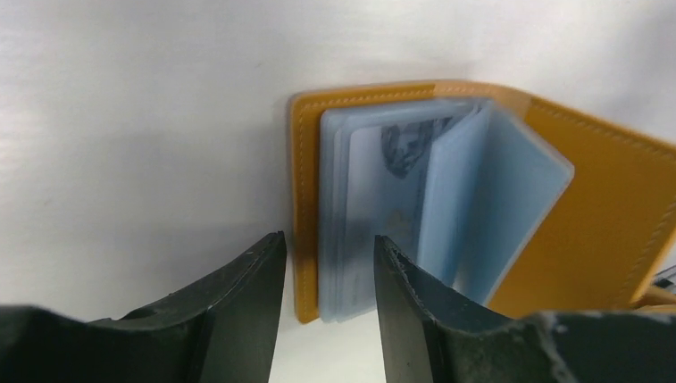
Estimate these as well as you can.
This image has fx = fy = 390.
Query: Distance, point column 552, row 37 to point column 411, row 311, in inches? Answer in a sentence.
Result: In the real scene, point column 552, row 37 and point column 411, row 311 are separated by 6.4 inches, point to point.
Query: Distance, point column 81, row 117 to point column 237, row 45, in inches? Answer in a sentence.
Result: In the real scene, point column 81, row 117 and point column 237, row 45 are separated by 1.8 inches, point to point.
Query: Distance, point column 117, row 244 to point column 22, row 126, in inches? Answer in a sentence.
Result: In the real scene, point column 117, row 244 and point column 22, row 126 are separated by 1.7 inches, point to point.
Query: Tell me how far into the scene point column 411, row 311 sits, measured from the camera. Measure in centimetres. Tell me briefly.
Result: Point column 411, row 311 sits 7.5 centimetres from the camera.
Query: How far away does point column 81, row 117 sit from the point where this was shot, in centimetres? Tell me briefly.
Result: Point column 81, row 117 is at a depth of 10.4 centimetres.
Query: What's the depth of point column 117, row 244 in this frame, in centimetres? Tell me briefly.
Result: Point column 117, row 244 is at a depth of 12.3 centimetres.
